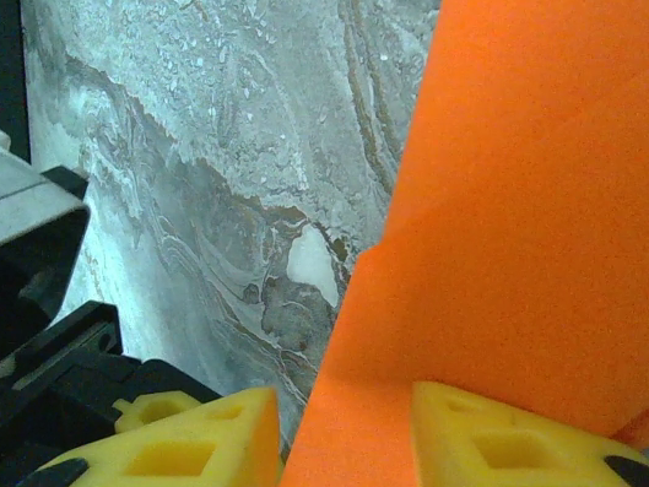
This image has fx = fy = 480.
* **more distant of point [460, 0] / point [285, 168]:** point [285, 168]
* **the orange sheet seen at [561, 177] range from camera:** 68 mm
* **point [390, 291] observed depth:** 93 mm
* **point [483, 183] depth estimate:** 77 mm
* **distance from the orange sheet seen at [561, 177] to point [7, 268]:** 102 mm
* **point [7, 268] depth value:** 96 mm
